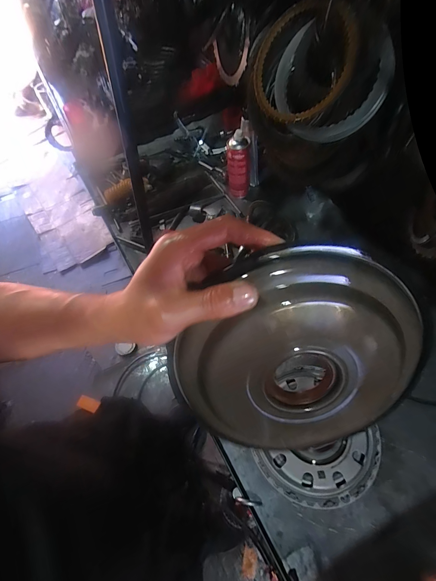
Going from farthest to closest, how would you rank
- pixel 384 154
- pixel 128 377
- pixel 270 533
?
1. pixel 128 377
2. pixel 384 154
3. pixel 270 533

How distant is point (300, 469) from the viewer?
43.9 centimetres

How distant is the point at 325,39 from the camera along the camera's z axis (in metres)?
0.457

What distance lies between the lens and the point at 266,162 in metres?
0.894

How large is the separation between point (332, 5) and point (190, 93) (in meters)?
0.778

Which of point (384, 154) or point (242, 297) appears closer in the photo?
point (242, 297)

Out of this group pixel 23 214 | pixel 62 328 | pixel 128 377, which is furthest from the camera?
pixel 23 214

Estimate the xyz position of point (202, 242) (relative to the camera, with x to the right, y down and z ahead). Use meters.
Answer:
(-0.012, -0.035, 0.217)

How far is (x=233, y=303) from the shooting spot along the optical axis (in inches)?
8.46

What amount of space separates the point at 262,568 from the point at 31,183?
268.7 centimetres

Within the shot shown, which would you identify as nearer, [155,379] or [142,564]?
[142,564]

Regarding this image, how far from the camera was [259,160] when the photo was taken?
0.879 m

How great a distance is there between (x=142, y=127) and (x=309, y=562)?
4.010ft

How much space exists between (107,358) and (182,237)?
1.395 metres

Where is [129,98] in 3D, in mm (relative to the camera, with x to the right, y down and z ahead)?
(-305, -663, 1012)

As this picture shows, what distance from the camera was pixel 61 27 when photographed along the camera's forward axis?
1.389m

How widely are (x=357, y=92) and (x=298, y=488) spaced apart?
1.984ft

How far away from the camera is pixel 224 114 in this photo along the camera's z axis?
1.048 m

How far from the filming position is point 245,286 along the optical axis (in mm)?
212

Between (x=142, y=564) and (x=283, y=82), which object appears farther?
(x=283, y=82)

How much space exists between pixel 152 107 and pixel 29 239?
1.439 metres

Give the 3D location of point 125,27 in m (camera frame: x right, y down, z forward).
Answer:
(-0.465, -1.315, 1.464)

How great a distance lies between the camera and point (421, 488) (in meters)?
0.497
